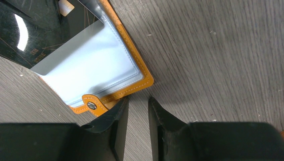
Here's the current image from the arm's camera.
Depth of the point at (247, 67) from the viewer? Measure in cm. Digits only. 11.9
Depth of the black card at (33, 33) from the viewer? Measure in cm. Digits only. 10.1
Depth of the point at (218, 16) from the viewer? Measure in cm. Digits only. 10.2
Depth of the point at (238, 73) from the viewer? Measure in cm. Digits only. 12.3
Depth of the card holder at (133, 53) from the viewer? Measure in cm. Digits only. 11.9
Depth of the point at (216, 81) from the viewer? Measure in cm. Digits only. 12.9
Checking: how far is the point at (267, 42) from my camera right now? Measure in cm. Digits only. 10.7
